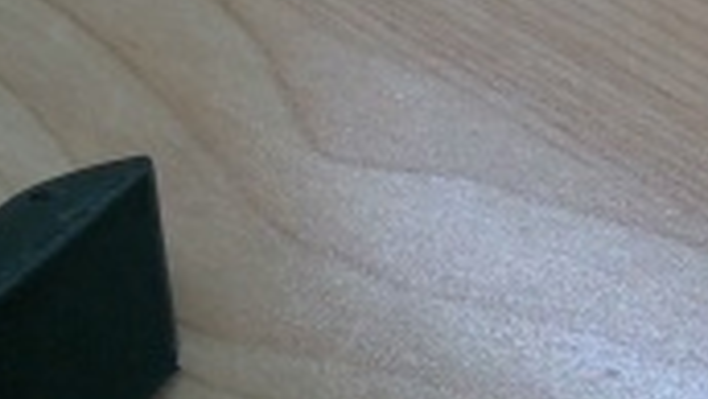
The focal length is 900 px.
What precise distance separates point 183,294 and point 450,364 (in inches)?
1.23

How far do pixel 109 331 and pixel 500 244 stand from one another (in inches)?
1.67

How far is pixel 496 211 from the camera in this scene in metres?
0.103

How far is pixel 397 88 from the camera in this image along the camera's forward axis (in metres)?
0.111

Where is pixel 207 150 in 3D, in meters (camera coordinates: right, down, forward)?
(-0.017, -0.006, 0.113)

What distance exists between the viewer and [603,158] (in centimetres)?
10.3

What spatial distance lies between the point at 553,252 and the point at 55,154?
61 millimetres

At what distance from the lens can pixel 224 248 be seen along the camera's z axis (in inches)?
4.22

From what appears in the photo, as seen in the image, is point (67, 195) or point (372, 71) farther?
point (372, 71)

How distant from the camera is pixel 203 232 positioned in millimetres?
108

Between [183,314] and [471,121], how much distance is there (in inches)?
1.55

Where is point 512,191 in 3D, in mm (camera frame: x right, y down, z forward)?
(19, -1, 104)

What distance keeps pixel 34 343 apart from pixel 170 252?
0.036 meters

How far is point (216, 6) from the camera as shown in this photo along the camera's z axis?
0.121 meters

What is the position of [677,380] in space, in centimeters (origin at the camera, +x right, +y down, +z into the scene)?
(3.4, 1.9, 9.2)

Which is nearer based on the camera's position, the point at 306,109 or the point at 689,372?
the point at 689,372

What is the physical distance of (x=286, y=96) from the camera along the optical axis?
0.114m

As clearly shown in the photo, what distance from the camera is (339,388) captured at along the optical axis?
9.9 cm

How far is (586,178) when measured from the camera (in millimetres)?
102
